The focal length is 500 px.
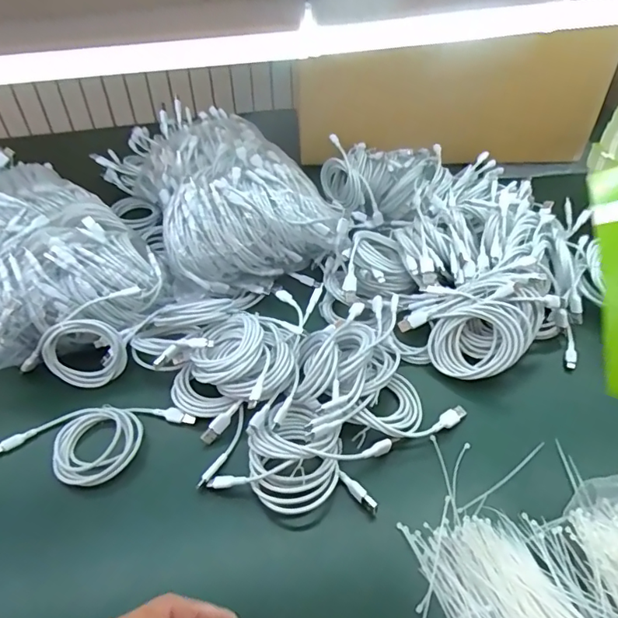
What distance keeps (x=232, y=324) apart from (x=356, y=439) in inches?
7.54

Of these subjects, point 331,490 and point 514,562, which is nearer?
point 514,562

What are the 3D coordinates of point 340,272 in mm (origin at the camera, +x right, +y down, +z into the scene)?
(40, -48, 659)

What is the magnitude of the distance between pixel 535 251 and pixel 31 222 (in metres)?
0.59

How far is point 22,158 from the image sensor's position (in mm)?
706

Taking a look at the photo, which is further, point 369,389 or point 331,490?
point 369,389

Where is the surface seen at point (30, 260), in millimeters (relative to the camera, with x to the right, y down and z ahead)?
(-306, -53, 546)

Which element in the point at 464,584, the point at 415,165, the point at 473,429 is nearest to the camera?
the point at 464,584

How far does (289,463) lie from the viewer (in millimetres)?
464

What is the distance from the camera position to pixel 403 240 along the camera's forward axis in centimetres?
61.7

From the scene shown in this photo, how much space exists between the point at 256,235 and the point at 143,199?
0.29 metres

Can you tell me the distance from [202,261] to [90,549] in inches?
13.79

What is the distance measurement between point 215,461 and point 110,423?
12.9 cm

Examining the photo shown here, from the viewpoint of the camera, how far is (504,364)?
0.54 meters

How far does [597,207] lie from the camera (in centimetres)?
41.1

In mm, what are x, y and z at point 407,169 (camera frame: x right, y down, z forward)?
(140, -199, 714)

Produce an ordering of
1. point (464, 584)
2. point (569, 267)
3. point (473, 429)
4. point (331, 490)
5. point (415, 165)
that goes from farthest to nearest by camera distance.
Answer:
point (415, 165), point (569, 267), point (473, 429), point (331, 490), point (464, 584)

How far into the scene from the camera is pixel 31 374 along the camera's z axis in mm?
583

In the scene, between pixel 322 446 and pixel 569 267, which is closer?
pixel 322 446

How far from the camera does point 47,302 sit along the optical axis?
52.9 cm

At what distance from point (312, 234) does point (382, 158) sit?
0.19m

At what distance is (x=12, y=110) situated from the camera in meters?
1.30

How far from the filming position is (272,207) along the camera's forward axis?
591 mm
